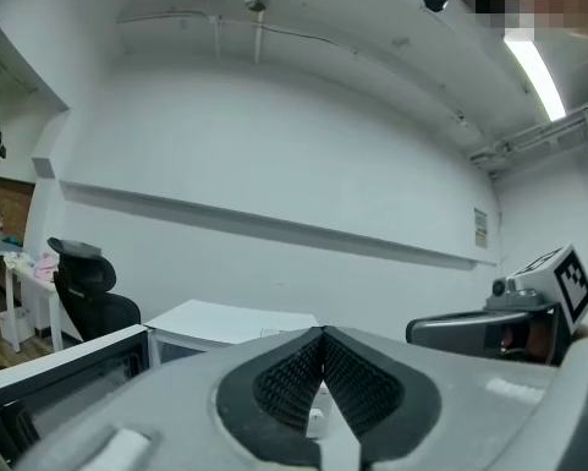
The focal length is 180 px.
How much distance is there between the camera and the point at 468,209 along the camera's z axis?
6.000ft

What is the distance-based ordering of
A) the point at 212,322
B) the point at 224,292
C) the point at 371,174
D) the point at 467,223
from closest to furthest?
1. the point at 212,322
2. the point at 224,292
3. the point at 371,174
4. the point at 467,223

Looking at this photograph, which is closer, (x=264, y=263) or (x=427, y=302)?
(x=264, y=263)

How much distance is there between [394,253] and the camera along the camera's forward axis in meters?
1.669

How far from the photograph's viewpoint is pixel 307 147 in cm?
152.4

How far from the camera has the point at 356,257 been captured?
5.276 feet

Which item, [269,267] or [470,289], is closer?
[269,267]

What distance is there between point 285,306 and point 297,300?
0.112 meters

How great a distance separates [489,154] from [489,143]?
0.868 ft

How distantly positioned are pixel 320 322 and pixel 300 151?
4.884ft

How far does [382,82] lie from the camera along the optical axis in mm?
1537

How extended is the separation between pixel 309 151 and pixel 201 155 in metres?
0.897

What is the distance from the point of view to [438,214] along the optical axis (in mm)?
1701

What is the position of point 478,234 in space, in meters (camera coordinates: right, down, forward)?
(2.584, -0.023, 1.841)

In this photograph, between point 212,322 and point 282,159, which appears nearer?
point 212,322

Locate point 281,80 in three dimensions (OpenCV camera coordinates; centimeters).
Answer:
(-17.9, -156.8, 157.3)

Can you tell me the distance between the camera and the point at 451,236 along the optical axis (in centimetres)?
170.9

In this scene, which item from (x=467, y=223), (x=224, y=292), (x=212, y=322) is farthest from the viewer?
(x=467, y=223)

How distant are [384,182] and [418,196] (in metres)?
0.467

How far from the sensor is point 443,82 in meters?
1.324

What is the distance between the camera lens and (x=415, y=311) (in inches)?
64.64

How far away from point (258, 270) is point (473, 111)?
3210 mm

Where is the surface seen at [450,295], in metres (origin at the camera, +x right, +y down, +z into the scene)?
(1.916, 0.764, 1.737)
